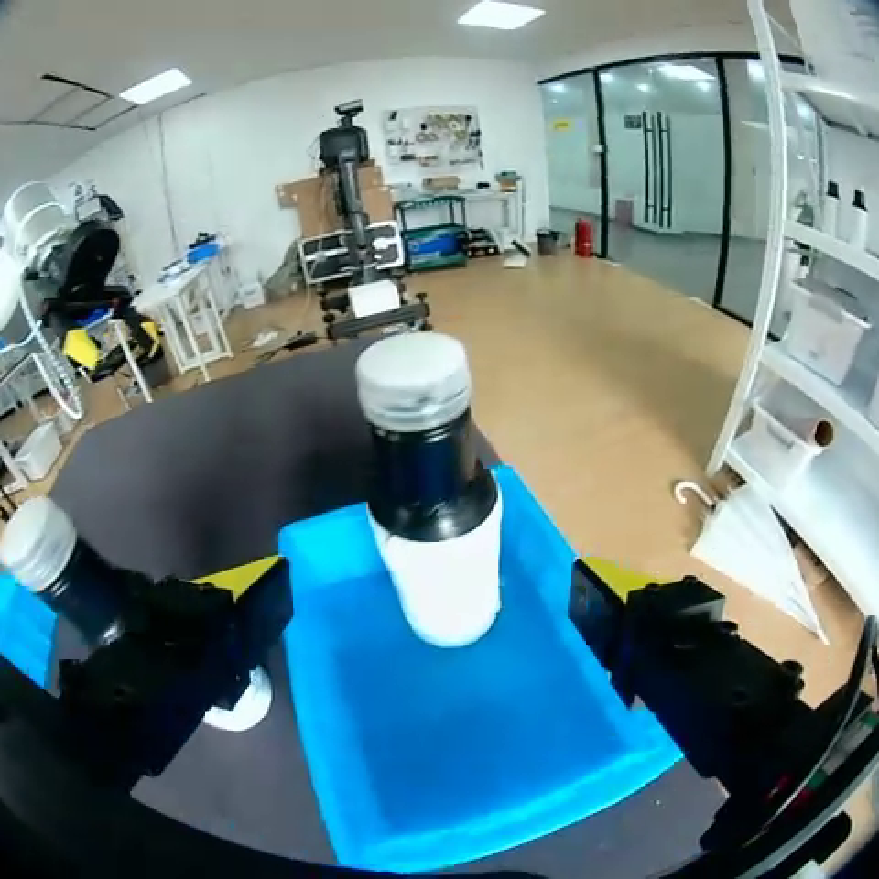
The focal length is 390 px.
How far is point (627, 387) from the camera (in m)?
1.833
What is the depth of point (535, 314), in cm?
261.2
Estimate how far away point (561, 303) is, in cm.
274.0
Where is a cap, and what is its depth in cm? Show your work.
Pixel: (414, 379)
Opposite edges: (357, 388), (470, 376)
Span in the image = √((470 - 357)² + (388 - 376)²) = 114 px
Physical span ≈ 3.9 cm
Distance = focal length × physical span / span in the image = 390 × 3.9 / 114 = 13.3 cm
